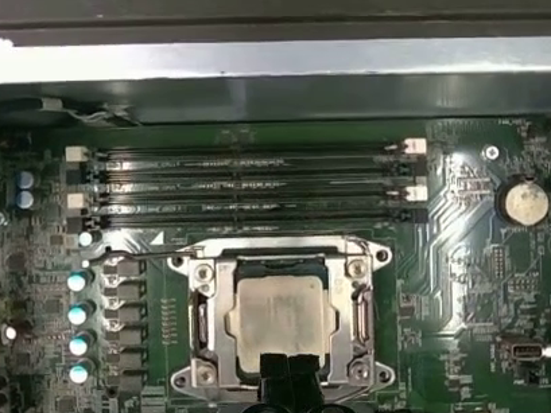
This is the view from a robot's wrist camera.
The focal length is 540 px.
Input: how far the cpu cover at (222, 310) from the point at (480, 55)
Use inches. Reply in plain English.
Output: Around 6.8 in, point to point.
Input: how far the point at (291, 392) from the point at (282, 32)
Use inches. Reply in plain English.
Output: Around 3.5 in, point to point.
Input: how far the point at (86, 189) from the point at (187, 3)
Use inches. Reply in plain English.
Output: Around 6.2 in, point to point.
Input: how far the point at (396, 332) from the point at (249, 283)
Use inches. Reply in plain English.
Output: Around 2.9 in, point to point.
